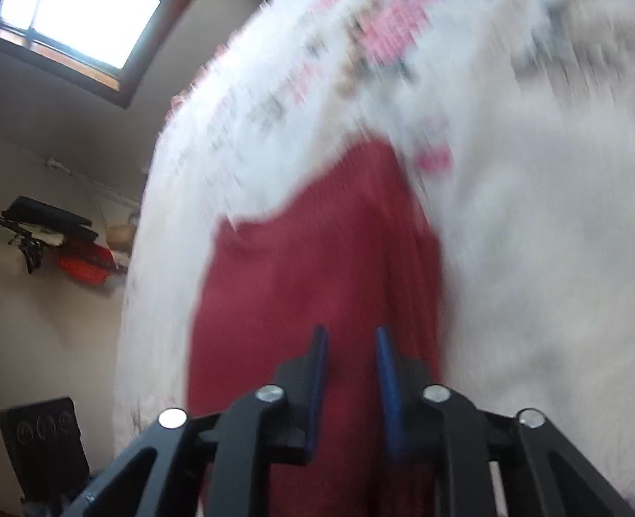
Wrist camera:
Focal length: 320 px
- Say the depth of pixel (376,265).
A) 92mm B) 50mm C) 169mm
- C) 169mm
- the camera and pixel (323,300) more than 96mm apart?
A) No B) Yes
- B) Yes
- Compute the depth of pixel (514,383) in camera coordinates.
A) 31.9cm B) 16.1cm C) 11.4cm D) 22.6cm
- C) 11.4cm
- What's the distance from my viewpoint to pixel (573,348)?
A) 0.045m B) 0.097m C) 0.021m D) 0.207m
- B) 0.097m
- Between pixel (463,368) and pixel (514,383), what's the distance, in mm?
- 28mm
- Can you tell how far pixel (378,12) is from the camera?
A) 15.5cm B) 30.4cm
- B) 30.4cm
